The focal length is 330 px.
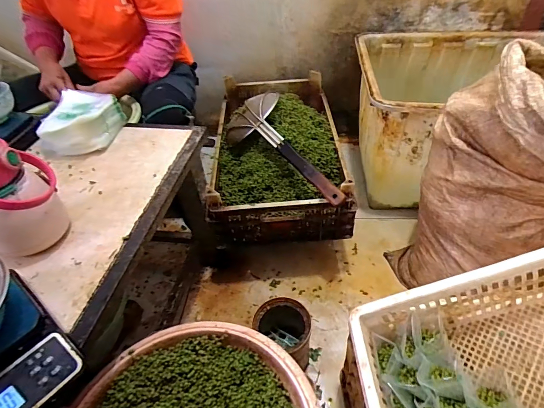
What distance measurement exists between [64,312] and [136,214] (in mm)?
191

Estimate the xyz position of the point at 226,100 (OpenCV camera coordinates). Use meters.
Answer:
(-0.166, -0.390, 1.274)

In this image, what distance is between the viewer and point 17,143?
73.1 cm

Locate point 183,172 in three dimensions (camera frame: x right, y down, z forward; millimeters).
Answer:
(-181, -67, 714)

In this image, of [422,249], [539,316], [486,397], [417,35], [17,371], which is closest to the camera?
[17,371]

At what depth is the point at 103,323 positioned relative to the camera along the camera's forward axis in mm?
503

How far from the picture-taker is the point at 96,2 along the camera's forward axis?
97.0cm

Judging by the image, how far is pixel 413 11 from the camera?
1.134 m

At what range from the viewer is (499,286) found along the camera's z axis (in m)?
0.522

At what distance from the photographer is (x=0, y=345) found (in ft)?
1.331

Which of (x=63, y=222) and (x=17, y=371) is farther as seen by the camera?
(x=63, y=222)

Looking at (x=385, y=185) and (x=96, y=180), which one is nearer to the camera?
(x=96, y=180)

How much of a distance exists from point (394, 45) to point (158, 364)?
1.241 metres

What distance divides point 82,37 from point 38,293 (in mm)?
864

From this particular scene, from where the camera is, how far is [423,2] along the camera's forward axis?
3.647 feet

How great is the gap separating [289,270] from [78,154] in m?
0.652

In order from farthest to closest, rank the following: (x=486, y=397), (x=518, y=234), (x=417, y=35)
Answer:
(x=417, y=35)
(x=518, y=234)
(x=486, y=397)

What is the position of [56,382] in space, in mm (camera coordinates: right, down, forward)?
(-246, 205, 404)

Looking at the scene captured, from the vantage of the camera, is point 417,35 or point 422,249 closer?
point 422,249

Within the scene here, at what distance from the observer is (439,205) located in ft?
2.550

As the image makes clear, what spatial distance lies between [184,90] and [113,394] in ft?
2.679

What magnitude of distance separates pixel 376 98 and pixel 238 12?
681mm

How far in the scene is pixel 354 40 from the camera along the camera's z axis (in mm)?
1220
